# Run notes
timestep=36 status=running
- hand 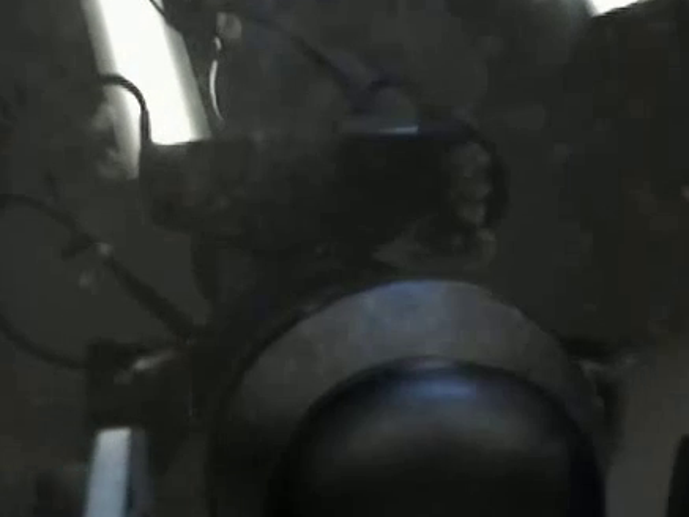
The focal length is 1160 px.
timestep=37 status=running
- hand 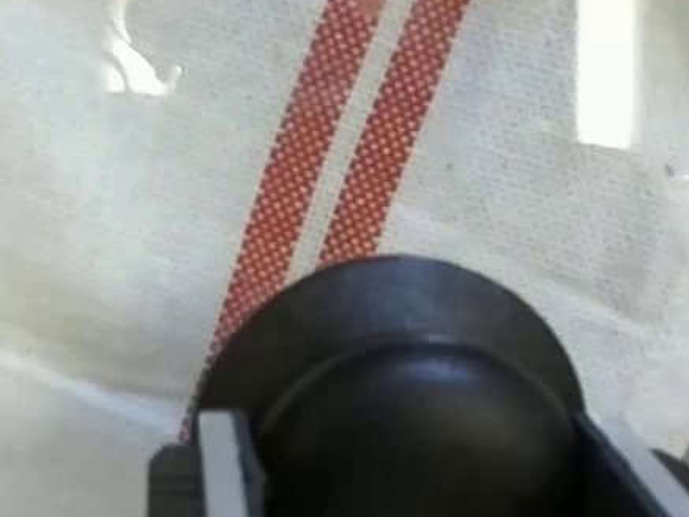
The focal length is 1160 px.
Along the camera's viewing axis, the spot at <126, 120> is 21 centimetres out.
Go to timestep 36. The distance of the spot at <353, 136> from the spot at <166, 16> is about 3 centimetres.
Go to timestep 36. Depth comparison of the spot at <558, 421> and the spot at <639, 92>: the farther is the spot at <639, 92>.
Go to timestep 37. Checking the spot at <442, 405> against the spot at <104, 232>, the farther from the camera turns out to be the spot at <104, 232>.
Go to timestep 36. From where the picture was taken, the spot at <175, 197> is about 17 centimetres away.
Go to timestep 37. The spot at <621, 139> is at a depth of 23 centimetres.
